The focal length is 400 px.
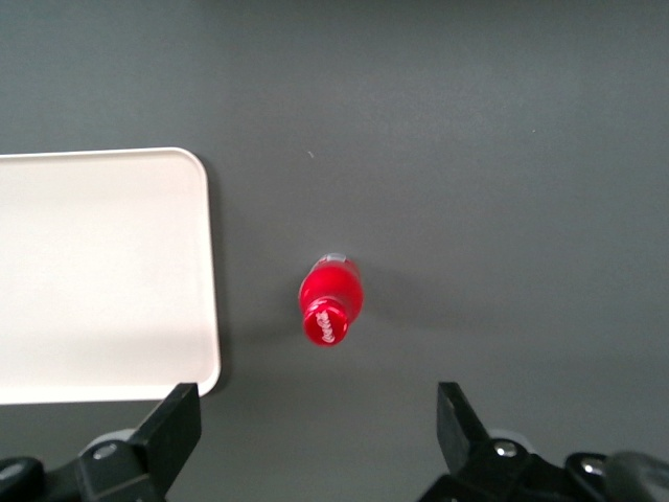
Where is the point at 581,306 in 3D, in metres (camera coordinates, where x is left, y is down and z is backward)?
(-0.263, 0.060, -0.434)

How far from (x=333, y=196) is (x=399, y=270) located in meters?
0.106

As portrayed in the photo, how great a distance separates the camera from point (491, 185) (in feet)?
1.388

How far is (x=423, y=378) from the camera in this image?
1.450 ft

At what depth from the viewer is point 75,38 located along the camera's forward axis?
41.1 centimetres

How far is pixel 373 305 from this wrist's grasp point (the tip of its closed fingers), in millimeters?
284

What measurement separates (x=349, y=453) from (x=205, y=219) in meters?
0.304

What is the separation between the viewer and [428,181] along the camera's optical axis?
42.3 centimetres

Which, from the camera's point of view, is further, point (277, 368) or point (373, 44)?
point (277, 368)

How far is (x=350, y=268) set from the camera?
37.3 centimetres

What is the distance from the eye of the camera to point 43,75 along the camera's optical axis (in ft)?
1.361

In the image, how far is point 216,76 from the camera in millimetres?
414

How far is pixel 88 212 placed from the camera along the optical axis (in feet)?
1.399

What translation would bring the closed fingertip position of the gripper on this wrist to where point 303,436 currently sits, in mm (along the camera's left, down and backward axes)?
(30, 154, -294)

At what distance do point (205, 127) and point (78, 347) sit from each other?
10.99 inches

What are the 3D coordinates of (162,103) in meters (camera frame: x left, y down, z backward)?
(0.184, -0.155, -0.417)

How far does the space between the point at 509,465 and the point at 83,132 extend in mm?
484

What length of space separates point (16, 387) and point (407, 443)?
441 mm

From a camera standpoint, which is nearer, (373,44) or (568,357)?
(373,44)

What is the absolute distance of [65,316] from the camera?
43.7 cm

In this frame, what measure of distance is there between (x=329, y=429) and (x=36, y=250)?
37.5cm

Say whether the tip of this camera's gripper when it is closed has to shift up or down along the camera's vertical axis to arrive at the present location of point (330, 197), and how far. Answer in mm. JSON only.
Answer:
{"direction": "up", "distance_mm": 110}

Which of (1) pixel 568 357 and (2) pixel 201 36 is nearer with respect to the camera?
(2) pixel 201 36

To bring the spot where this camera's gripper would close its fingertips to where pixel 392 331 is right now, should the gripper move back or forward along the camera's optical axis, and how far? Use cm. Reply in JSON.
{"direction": "forward", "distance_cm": 28.3}

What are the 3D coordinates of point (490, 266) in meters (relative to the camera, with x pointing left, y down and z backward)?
(-0.162, 0.016, -0.431)
